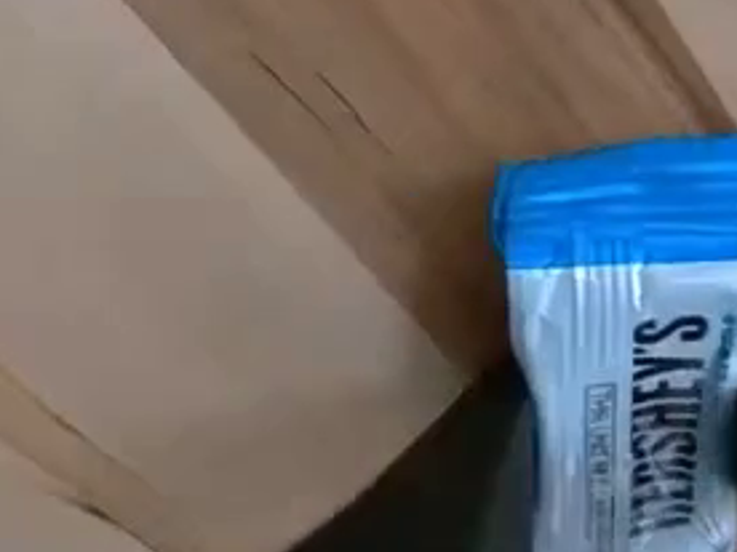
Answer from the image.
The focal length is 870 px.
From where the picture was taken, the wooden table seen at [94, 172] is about 9.2cm away.
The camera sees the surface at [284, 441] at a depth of 10.5cm.
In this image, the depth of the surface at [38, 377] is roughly 10.5cm.
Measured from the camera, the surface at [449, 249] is 9.1cm away.
